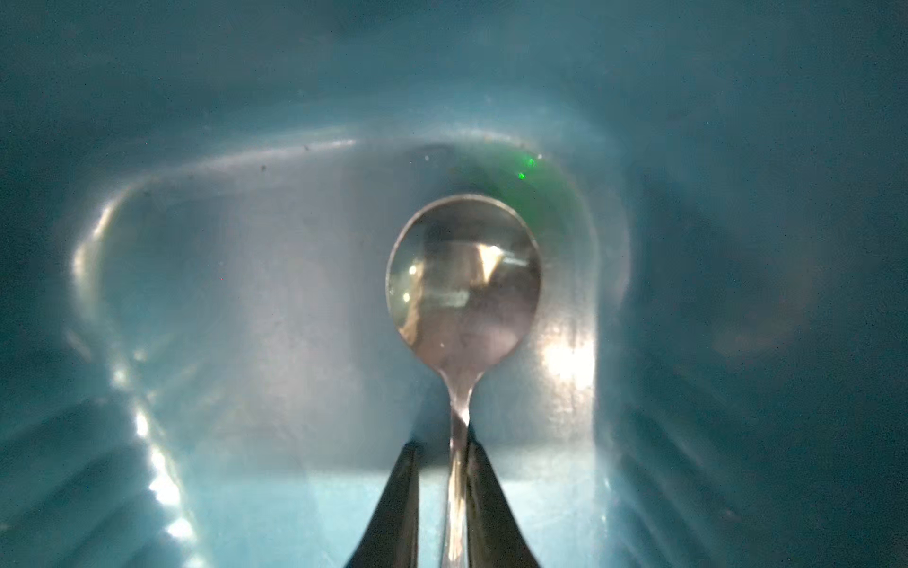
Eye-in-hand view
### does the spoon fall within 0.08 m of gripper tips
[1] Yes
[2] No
1

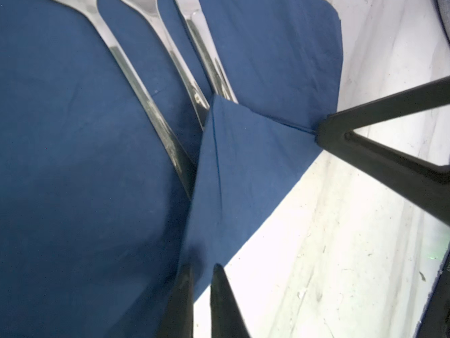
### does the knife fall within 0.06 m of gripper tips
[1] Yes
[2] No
2

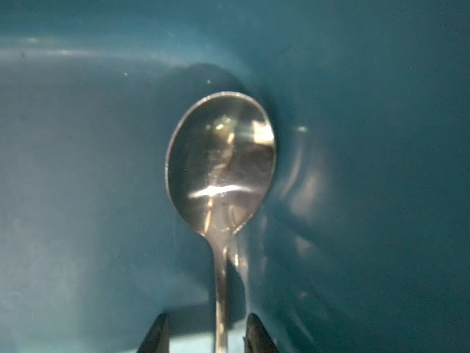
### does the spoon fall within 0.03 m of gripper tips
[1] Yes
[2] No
2

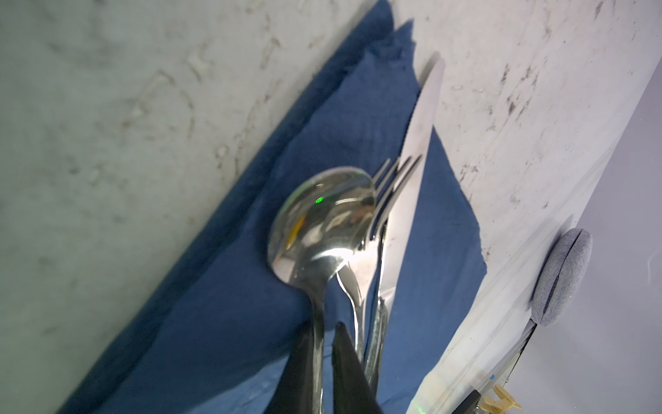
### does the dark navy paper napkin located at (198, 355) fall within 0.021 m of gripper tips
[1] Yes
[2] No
2

